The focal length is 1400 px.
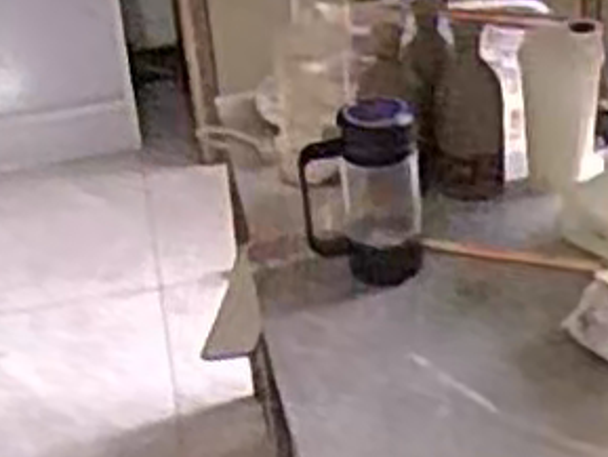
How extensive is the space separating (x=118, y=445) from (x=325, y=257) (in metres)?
0.72

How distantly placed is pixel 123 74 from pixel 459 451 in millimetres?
1579

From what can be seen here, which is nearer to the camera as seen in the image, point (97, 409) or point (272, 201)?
point (272, 201)

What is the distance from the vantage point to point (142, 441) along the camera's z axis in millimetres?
2004

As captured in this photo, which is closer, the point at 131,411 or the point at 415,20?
the point at 415,20

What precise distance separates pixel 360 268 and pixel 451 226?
0.12 metres

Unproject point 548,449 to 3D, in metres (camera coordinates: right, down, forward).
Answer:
(0.206, 0.187, 1.194)

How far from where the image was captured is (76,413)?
2024mm

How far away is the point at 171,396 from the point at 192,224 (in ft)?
1.51

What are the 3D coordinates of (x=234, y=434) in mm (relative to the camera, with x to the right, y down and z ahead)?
(-102, 302, 2042)

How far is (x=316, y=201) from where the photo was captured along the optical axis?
4.665ft

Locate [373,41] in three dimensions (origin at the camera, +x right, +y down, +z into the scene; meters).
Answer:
(0.076, -0.206, 1.547)

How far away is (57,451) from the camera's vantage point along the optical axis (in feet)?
6.50

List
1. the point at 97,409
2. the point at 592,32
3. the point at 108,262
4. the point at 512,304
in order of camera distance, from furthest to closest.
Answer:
the point at 108,262, the point at 97,409, the point at 592,32, the point at 512,304

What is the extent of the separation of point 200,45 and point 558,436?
4.642ft

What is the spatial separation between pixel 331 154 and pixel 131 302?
0.92m

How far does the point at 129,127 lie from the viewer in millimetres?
2654

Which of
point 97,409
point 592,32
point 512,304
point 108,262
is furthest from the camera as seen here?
point 108,262

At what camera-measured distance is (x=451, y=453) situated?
1204mm

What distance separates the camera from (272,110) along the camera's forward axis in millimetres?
1640

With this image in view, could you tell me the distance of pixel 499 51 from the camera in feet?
5.74

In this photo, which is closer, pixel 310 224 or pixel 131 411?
pixel 310 224

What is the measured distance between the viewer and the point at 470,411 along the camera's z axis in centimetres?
124.5
